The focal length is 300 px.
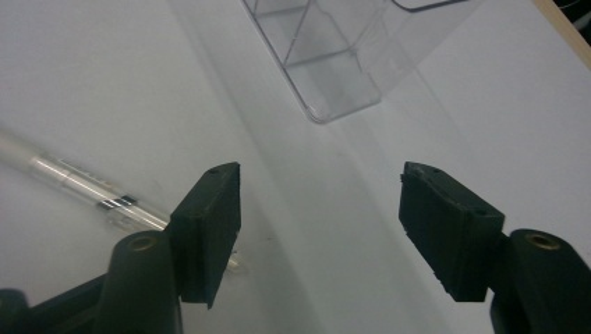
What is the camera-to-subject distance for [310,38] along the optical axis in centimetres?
20.5

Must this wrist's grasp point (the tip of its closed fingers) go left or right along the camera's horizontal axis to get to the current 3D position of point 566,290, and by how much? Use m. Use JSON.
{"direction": "right", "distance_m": 0.039}

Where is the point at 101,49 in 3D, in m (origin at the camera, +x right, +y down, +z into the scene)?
(-0.103, -0.063, 0.160)

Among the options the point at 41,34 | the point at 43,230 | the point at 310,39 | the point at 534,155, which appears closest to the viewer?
the point at 43,230

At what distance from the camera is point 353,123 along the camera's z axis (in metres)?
0.190

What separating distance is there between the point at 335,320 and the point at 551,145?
0.224 meters

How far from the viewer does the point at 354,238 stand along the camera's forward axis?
16.4cm

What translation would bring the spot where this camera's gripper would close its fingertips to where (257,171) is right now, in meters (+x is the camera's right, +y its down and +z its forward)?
(-0.029, -0.004, 0.049)

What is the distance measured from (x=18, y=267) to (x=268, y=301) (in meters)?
0.102

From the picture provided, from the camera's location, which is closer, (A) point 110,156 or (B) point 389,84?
(A) point 110,156

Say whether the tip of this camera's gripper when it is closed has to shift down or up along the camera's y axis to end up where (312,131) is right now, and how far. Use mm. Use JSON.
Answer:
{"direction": "up", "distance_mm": 27}

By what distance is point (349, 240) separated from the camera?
163mm

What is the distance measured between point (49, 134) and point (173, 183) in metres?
0.060

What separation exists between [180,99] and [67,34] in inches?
2.63

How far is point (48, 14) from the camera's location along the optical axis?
0.521 ft

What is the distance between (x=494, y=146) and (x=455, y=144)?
35 millimetres

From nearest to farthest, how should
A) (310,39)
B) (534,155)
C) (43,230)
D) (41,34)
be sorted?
(43,230), (41,34), (310,39), (534,155)

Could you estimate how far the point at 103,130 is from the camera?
0.147m

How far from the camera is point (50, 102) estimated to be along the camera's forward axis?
5.67 inches

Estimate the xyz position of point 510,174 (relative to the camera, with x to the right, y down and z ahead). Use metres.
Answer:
(0.154, 0.006, 0.214)

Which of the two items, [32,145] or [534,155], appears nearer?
[32,145]

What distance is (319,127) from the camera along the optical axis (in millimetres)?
182

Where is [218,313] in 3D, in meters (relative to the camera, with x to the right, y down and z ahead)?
(-0.034, 0.065, 0.133)

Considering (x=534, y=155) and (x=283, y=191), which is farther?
(x=534, y=155)

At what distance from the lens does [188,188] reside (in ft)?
0.487

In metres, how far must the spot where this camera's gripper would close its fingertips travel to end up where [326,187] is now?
0.059

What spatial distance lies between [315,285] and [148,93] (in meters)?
0.131
